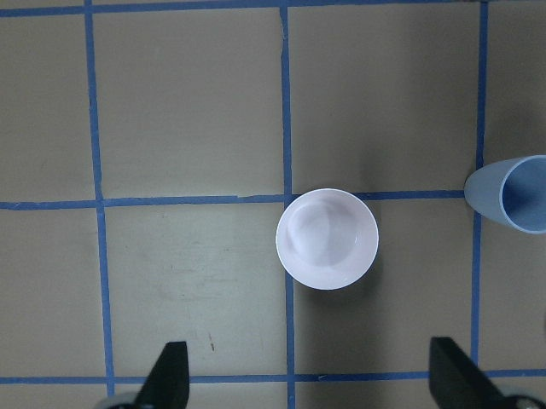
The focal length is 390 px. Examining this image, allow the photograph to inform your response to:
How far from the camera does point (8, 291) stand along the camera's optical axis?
1.696 ft

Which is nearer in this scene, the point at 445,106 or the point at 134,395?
the point at 445,106

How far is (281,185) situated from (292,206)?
1.54 inches

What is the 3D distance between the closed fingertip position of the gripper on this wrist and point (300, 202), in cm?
33.0

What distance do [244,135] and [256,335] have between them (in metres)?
0.26

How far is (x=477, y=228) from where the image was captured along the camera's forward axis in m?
0.50

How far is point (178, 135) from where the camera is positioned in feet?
1.62

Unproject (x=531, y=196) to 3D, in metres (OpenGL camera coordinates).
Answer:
(0.293, 0.009, -0.452)

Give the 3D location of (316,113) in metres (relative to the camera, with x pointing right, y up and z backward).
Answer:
(0.050, 0.112, -0.490)

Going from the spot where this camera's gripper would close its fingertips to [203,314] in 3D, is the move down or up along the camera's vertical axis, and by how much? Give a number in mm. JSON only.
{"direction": "down", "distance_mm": 87}

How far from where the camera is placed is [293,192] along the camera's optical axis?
50.0 cm

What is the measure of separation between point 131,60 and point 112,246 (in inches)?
9.29

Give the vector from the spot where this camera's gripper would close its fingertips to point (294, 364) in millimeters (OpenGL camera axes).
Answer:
(12, -154, -360)

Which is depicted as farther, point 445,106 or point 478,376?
point 445,106

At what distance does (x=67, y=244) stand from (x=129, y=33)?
27.8cm

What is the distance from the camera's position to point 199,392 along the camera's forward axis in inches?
20.72

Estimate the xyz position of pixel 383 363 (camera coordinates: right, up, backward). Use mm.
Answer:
(140, -210, -519)

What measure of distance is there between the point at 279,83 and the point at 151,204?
22.1 cm

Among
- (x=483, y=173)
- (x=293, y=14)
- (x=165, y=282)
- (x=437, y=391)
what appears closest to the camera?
(x=437, y=391)

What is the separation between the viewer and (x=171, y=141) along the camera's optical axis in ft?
1.63

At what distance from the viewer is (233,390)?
1.723 ft

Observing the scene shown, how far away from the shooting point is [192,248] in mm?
508

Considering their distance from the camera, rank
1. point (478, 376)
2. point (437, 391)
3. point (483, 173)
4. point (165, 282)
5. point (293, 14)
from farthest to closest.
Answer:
point (165, 282) > point (293, 14) > point (483, 173) > point (437, 391) > point (478, 376)

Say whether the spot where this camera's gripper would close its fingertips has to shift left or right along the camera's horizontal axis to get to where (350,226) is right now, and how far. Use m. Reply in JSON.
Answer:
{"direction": "right", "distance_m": 0.081}

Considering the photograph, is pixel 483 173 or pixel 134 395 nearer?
pixel 483 173

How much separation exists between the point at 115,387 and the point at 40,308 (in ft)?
0.47

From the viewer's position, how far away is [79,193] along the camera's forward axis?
1.652 feet
